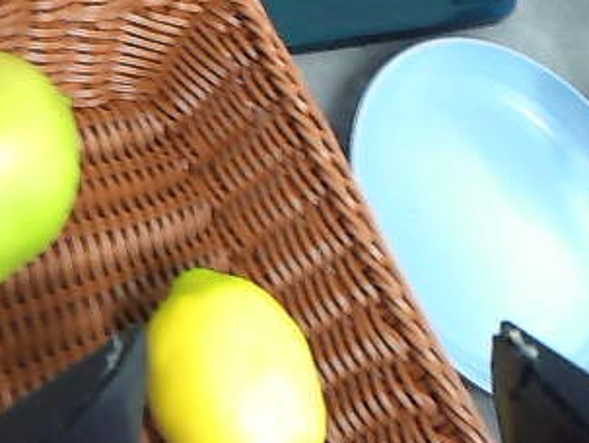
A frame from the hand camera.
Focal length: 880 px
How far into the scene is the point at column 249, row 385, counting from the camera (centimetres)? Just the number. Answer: 28.7
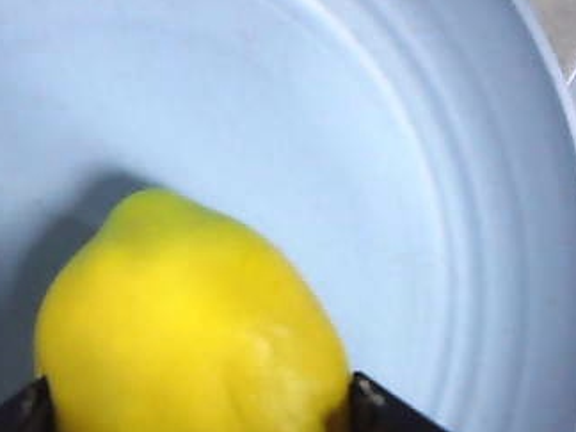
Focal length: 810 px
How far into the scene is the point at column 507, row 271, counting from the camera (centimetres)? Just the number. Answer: 19.6
